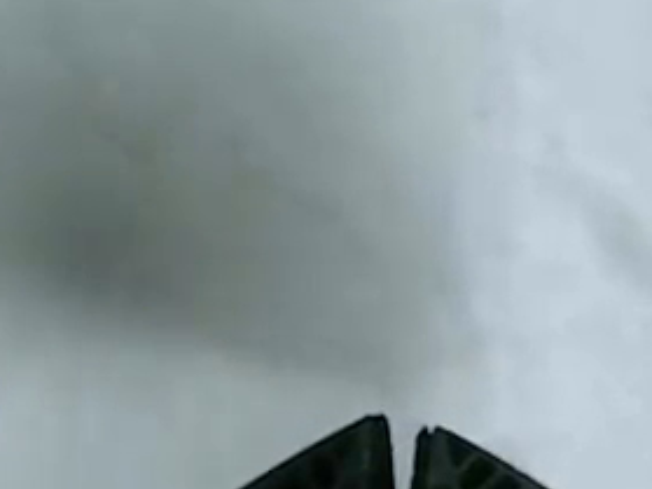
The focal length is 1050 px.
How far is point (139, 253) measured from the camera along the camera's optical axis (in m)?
0.132

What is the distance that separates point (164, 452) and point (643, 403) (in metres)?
0.065

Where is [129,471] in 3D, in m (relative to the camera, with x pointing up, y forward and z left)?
(-0.031, 0.148, 0.027)

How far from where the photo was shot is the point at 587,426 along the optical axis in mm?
130

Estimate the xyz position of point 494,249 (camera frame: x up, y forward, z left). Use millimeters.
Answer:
(0, 122, -20)

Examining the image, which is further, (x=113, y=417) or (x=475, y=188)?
(x=113, y=417)

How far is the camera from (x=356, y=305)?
129 millimetres

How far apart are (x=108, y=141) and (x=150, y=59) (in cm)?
1.2

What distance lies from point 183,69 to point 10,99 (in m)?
0.021

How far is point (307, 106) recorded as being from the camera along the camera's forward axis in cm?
11.8

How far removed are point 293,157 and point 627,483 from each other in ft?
0.198

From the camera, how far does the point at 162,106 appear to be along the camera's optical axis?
0.122 metres

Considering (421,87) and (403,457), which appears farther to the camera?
(403,457)

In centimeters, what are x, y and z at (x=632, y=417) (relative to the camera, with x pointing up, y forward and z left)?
(-2.2, 12.8, -3.8)

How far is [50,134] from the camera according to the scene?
127 millimetres

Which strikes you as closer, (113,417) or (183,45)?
(183,45)

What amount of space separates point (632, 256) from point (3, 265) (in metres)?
0.077

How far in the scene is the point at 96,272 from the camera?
0.440ft

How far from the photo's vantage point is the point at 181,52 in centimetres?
11.9

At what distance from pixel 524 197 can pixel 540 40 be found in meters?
0.018

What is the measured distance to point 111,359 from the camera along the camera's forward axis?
0.140 meters
